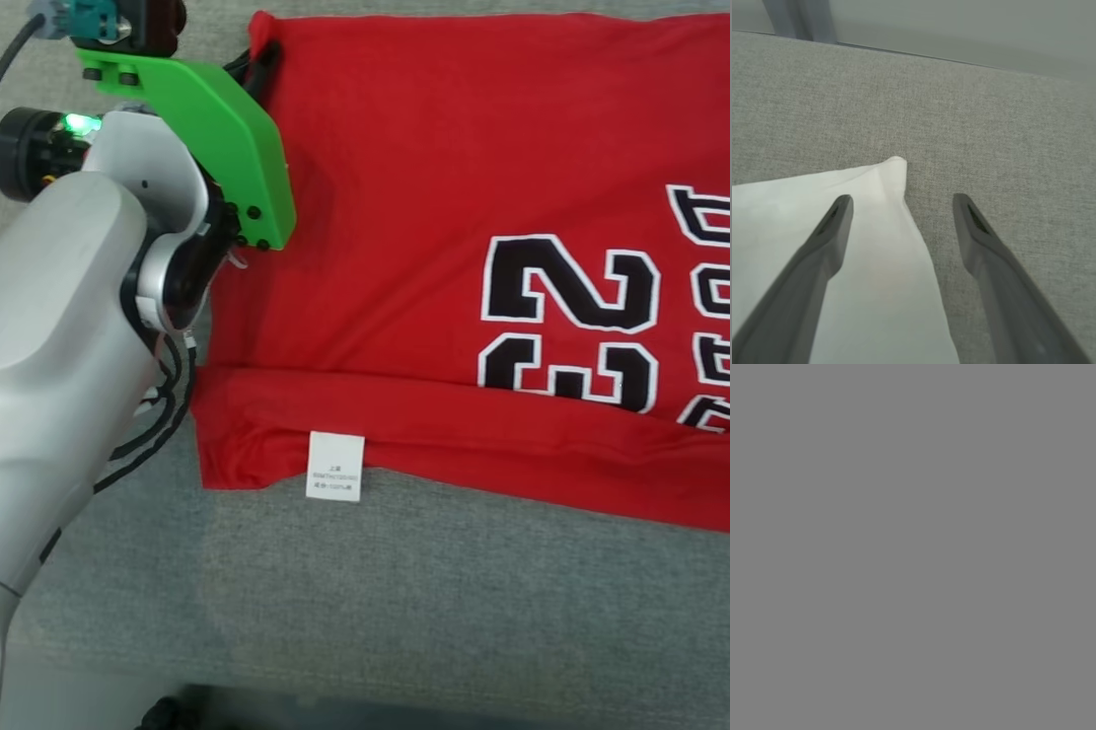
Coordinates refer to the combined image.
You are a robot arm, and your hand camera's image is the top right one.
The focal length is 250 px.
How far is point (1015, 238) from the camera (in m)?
0.130
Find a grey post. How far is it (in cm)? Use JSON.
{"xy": [797, 20], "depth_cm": 43.4}
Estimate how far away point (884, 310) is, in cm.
11.4
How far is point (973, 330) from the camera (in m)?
0.115
